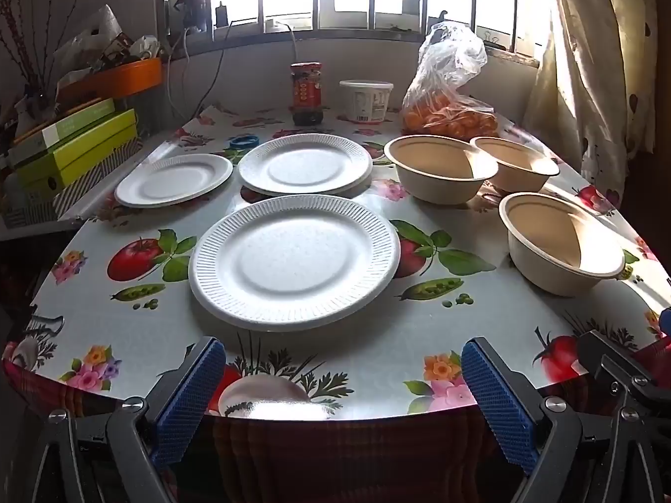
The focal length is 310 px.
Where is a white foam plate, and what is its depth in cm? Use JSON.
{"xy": [302, 261], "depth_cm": 25.1}
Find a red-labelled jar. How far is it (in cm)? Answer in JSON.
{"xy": [307, 107], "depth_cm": 57.8}
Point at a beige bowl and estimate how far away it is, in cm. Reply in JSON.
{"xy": [445, 163], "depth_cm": 36.5}
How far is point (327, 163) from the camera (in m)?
0.400
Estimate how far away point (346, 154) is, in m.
0.412
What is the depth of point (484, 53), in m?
0.409
